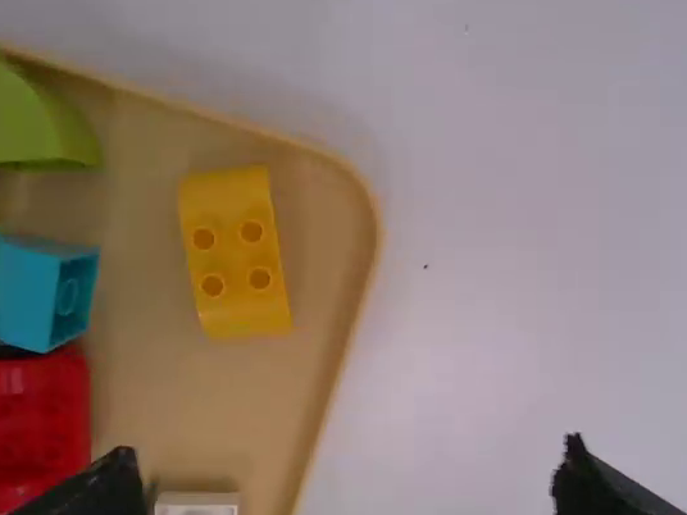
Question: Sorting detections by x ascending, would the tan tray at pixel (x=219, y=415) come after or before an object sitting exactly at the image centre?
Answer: before

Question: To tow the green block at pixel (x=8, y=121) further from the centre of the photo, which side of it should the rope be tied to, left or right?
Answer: left

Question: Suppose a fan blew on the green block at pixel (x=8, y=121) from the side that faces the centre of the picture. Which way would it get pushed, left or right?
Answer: left

